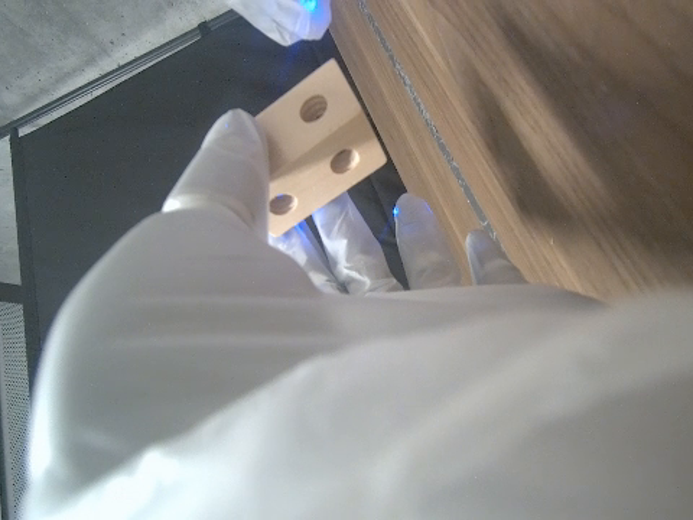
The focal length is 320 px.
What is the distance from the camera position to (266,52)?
29.42 inches

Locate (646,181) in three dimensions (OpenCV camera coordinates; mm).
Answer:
(100, -24, 99)

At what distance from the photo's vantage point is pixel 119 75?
2.789 feet

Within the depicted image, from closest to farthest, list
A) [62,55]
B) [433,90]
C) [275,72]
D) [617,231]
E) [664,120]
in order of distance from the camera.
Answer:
[664,120] → [617,231] → [433,90] → [275,72] → [62,55]

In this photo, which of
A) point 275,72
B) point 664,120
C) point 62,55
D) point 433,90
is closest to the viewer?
point 664,120

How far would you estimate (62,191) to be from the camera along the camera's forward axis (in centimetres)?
79.4

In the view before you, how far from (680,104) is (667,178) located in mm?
21

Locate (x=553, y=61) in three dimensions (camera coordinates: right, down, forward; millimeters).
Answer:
(80, -70, 119)

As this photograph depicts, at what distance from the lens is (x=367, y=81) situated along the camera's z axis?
506 millimetres

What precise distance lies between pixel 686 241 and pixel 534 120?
7.7cm

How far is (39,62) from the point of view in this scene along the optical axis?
0.817 meters

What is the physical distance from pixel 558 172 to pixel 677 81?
64 mm

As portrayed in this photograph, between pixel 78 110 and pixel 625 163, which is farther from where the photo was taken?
pixel 78 110

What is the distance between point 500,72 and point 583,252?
0.297 ft

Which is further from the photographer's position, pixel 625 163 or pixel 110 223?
pixel 110 223

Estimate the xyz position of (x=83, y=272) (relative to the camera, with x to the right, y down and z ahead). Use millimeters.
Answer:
(-538, 24, 715)

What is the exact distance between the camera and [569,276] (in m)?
0.165

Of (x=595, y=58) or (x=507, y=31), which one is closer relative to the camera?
(x=595, y=58)

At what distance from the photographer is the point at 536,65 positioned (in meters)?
0.129

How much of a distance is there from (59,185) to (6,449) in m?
0.917

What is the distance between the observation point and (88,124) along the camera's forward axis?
83.4 centimetres

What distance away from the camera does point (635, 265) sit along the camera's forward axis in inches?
4.56
